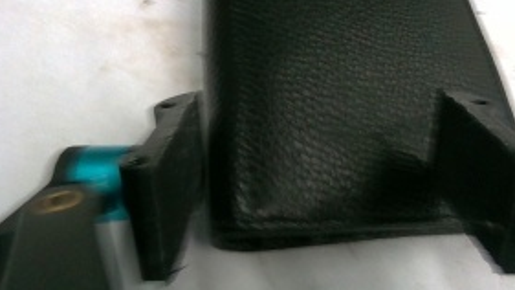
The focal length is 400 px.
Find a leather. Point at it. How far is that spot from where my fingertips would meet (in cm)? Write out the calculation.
Where the fingertips would meet: pixel (319, 165), depth: about 11.2 cm
Leather: pixel (345, 32), depth: about 11.0 cm
Forward = object depth - fingertip depth = 11.0 - 11.2 = -0.2 cm
Right of the fingertips: about 0.7 cm
Down from the fingertips: about -3.7 cm
Total distance = sqrt(forward^2 + right^2 + down^2) = sqrt((-0.2)^2 + 0.7^2 + (-3.7)^2) = 3.8 cm
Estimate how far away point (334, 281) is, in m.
0.100
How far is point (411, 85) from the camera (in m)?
0.106
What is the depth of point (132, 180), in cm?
6.6
